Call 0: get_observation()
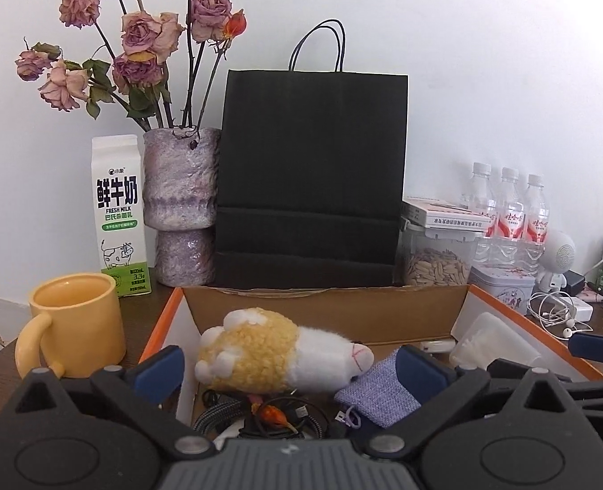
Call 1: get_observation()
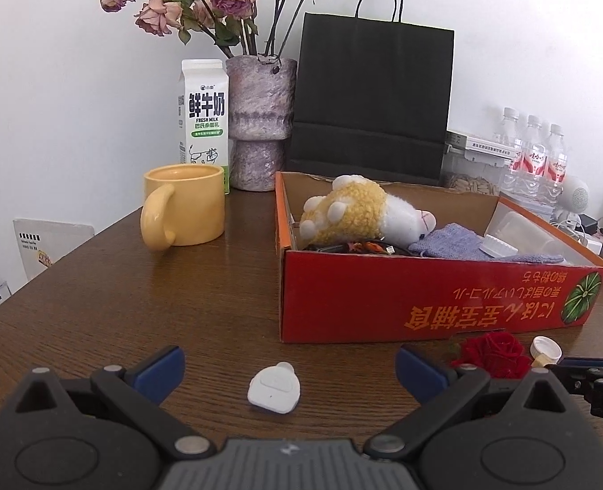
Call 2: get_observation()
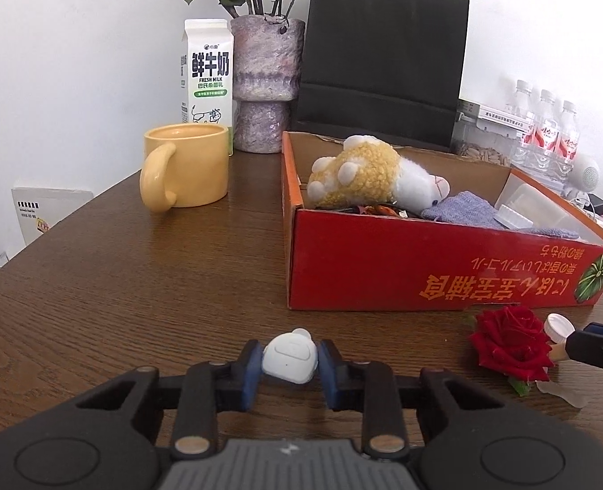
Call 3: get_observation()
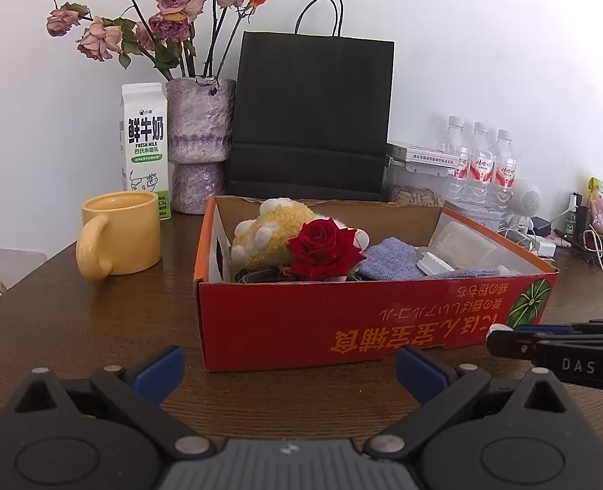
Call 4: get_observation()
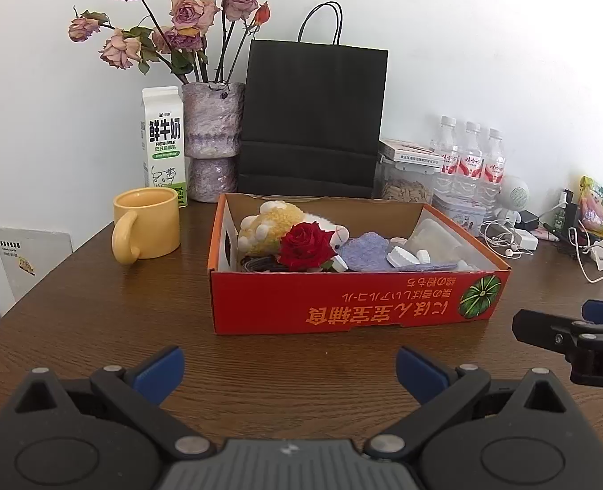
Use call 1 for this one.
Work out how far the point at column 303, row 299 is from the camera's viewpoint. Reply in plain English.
20.3 centimetres from the camera.

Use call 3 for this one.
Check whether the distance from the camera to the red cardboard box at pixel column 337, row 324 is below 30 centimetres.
yes

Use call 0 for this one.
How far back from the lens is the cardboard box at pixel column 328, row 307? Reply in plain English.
Close to 33.3 centimetres.

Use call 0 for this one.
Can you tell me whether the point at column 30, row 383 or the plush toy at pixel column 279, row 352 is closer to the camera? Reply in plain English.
That's the point at column 30, row 383.

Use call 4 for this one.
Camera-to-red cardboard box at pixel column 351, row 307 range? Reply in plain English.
30.5 centimetres or so.

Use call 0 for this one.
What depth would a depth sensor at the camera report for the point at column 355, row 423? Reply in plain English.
Depth: 19.6 centimetres.

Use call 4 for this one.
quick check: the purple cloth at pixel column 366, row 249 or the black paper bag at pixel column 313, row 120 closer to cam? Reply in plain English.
Going with the purple cloth.

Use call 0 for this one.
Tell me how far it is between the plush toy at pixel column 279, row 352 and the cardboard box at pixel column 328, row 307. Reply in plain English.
approx 13.5 centimetres

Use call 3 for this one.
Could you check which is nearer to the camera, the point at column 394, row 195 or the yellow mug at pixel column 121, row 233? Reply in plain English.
The yellow mug at pixel column 121, row 233 is in front.

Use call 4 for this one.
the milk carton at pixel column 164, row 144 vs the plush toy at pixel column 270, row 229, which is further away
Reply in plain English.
The milk carton is further away.

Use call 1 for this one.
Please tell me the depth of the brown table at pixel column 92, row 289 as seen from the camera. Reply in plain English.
The brown table at pixel column 92, row 289 sits about 25.8 centimetres away.

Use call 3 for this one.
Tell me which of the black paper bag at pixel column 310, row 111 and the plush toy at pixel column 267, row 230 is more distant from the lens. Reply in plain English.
That's the black paper bag.

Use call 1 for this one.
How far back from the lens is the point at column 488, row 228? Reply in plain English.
It's about 44.3 centimetres away.

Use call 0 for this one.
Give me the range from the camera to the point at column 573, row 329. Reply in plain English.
The depth is 37.5 centimetres.

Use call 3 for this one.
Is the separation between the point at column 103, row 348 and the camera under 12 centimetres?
no

